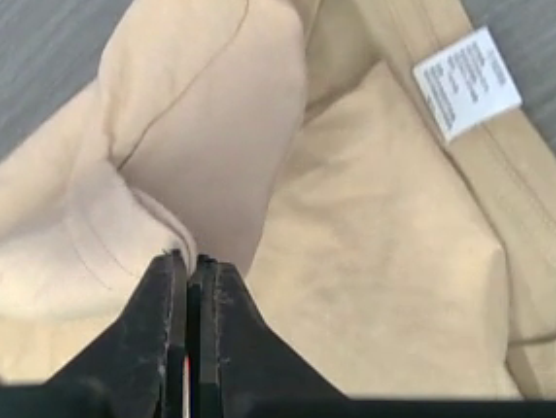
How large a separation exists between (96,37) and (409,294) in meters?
0.184

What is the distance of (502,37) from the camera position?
27.5cm

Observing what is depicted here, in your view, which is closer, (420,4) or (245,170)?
(245,170)

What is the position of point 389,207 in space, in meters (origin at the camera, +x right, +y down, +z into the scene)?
(0.042, -0.001, 0.294)

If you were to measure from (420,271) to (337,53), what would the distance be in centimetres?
9.0

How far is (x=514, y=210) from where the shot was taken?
280 millimetres

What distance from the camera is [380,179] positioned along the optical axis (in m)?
0.291

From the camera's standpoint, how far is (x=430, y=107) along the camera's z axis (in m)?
0.286

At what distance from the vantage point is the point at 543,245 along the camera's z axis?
0.279 m

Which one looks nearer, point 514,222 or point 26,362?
point 514,222

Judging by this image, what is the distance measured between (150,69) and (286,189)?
7.2cm

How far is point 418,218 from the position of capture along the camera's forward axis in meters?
0.292

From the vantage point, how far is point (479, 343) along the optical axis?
294 millimetres

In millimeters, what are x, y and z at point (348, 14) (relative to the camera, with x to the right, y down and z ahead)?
(27, -75, 295)

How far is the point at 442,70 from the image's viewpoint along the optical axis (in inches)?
11.03

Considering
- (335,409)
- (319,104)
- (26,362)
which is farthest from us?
(26,362)

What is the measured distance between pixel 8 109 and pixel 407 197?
215 millimetres

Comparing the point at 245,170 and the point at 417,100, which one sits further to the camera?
the point at 417,100

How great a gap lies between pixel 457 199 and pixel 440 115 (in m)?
0.032

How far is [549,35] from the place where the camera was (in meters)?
0.268

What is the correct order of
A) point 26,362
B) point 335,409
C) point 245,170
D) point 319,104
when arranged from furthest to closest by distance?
point 26,362, point 319,104, point 245,170, point 335,409

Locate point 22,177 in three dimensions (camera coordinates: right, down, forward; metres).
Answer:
(-0.127, -0.015, 0.368)
